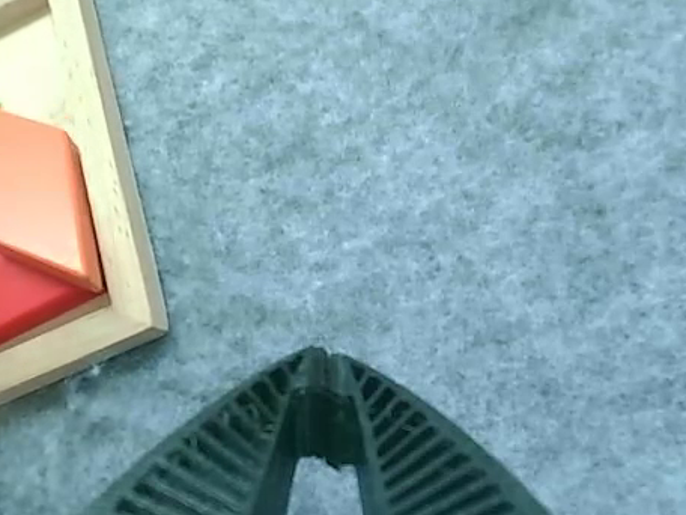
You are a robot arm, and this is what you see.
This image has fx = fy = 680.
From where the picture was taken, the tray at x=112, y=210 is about 172 millimeters away.
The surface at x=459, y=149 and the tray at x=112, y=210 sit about 87 millimeters from each other.
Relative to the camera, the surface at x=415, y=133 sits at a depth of 163 millimeters.
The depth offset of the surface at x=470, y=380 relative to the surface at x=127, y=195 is -29 millimeters.
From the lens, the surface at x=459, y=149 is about 159 millimeters away.
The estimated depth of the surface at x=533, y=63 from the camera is 158 millimeters.
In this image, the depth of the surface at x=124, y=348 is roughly 165 millimeters.
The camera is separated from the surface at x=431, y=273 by 153 millimeters.
